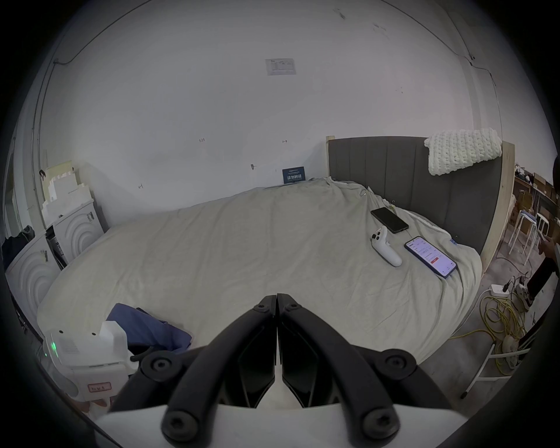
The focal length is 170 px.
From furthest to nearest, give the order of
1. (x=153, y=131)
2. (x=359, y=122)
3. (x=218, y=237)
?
(x=359, y=122) > (x=153, y=131) > (x=218, y=237)

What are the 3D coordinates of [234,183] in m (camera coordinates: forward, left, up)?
(1.212, 0.349, 0.314)

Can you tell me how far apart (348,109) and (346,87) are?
8.24 inches

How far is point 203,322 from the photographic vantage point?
28.3cm

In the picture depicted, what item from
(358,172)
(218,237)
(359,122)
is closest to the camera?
(218,237)

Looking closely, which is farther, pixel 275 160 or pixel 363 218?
pixel 275 160

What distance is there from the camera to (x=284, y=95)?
1.002 metres

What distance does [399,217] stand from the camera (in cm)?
50.3

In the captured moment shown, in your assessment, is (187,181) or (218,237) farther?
(187,181)

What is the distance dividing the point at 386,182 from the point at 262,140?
895 millimetres

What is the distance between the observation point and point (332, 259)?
40.8 centimetres

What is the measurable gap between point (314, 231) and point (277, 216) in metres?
0.204

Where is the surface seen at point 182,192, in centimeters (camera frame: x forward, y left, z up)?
(115.2, 77.2, 25.3)

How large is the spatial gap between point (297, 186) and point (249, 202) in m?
0.351

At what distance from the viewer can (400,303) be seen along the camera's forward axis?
0.251 metres

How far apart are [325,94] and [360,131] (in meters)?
0.452

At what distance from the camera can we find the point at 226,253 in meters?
0.496

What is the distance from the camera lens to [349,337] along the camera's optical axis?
0.226m

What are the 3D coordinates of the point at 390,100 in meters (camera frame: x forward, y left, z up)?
(1.092, -1.089, 1.223)

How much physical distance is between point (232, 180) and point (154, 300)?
1025 mm

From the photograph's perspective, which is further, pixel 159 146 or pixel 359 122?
pixel 359 122

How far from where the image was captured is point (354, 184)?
803mm

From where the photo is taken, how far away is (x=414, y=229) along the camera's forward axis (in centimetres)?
43.2
